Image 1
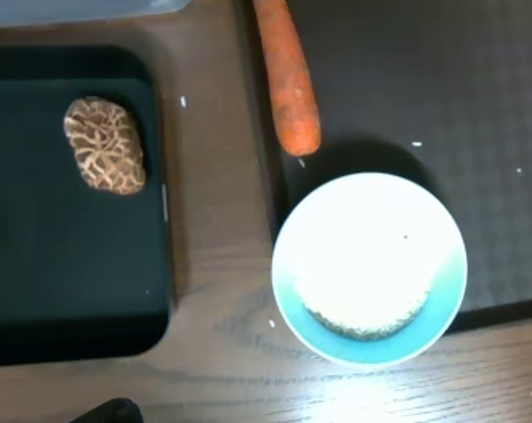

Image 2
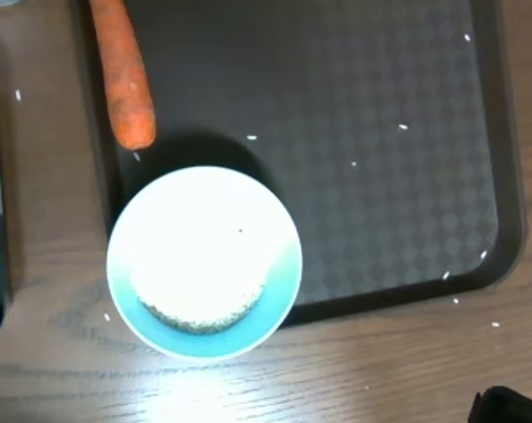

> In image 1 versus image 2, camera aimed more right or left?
Left
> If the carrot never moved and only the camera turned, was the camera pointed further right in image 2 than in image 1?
Yes
